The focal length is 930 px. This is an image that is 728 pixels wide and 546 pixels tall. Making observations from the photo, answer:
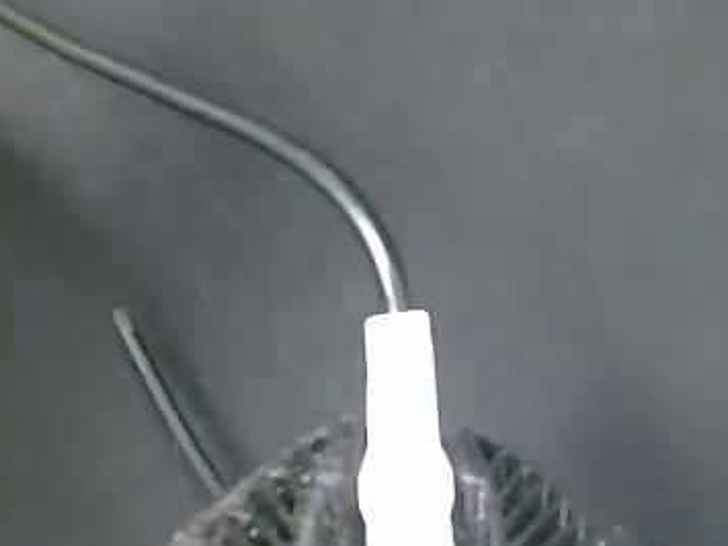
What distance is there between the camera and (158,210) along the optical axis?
192mm

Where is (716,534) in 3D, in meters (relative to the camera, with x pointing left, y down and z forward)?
(-0.078, 0.058, 0.197)

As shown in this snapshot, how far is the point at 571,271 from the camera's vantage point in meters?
0.193

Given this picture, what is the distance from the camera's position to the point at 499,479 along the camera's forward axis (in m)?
0.118

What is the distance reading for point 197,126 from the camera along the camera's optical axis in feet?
0.624

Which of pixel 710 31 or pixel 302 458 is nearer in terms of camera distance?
pixel 302 458

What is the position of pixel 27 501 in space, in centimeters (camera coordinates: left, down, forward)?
(6.8, 4.7, 19.6)

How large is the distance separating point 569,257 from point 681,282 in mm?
25

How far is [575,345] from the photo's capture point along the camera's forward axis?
0.194 metres

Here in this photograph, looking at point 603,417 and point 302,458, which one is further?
point 603,417

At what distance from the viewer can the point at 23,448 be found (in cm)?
19.5

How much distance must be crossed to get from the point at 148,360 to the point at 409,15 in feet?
0.284

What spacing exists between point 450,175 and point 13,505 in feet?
0.365

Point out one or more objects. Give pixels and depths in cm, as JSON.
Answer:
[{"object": "white two-prong plug", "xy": [400, 368], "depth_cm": 12.8}]

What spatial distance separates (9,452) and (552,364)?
112mm

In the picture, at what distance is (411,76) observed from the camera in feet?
0.621

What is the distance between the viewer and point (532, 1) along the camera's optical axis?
0.617 ft
